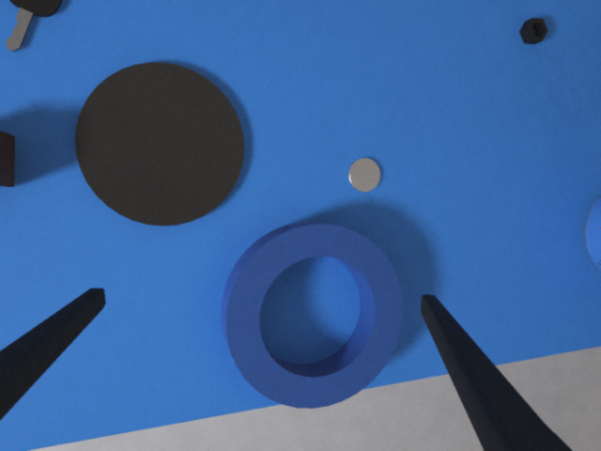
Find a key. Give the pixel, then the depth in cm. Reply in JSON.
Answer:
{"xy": [27, 16], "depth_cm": 25.6}

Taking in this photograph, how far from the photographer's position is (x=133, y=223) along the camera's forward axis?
28.1 cm

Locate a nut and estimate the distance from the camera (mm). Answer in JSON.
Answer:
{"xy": [537, 28], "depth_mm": 350}

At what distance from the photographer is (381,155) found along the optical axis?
324 millimetres

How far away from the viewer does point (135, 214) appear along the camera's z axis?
27.7 cm

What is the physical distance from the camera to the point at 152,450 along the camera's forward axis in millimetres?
1122

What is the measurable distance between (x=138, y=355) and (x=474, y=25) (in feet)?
1.047

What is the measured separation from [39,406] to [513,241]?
33.8 centimetres

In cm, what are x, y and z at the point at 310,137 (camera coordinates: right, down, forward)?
(0.6, -5.7, 30.9)

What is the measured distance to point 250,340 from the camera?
0.282 metres

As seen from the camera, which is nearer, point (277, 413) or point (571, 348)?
point (571, 348)

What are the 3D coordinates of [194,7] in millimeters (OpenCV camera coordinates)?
(-63, -131, 283)

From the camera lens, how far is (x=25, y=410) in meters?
0.271

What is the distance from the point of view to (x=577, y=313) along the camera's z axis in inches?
15.06

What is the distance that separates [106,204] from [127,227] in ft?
0.059

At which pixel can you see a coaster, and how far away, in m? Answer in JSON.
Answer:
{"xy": [160, 144], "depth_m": 0.279}

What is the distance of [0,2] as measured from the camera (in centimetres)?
25.5

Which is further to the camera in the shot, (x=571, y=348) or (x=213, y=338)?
(x=571, y=348)

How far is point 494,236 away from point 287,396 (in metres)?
0.193

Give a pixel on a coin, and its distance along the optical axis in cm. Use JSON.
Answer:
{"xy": [364, 175], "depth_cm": 31.9}
